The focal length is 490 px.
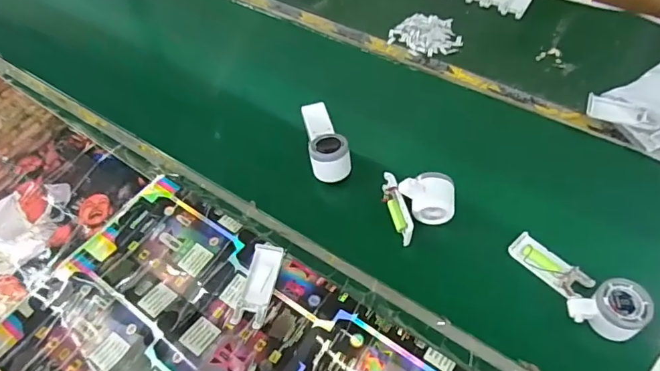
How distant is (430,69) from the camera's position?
2.878 ft

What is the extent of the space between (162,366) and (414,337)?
0.302 m

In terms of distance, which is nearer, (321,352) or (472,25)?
(321,352)

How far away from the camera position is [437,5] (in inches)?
38.74

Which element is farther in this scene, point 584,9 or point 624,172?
point 584,9

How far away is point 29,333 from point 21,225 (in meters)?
0.173

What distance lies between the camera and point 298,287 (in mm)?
630

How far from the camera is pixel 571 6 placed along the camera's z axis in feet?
3.162

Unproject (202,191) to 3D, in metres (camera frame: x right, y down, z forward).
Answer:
(-0.192, 0.009, 0.748)

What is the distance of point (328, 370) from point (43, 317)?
38.3cm

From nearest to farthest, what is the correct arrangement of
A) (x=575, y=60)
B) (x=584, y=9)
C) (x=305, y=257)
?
1. (x=305, y=257)
2. (x=575, y=60)
3. (x=584, y=9)

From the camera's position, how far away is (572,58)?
33.60 inches

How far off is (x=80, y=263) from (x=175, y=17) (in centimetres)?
84.6

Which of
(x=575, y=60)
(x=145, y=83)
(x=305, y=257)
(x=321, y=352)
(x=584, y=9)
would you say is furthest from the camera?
(x=145, y=83)

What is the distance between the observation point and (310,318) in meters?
0.606

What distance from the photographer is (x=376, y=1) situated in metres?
1.013

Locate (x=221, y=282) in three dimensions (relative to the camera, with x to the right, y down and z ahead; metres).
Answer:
(-0.141, 0.127, 0.652)

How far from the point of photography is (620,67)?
32.49 inches

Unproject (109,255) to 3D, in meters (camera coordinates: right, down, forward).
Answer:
(-0.305, 0.096, 0.695)

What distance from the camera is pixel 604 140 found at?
75.2cm

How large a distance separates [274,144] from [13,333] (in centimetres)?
48.9

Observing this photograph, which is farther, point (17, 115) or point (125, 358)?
point (17, 115)

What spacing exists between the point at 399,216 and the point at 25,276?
0.521 metres
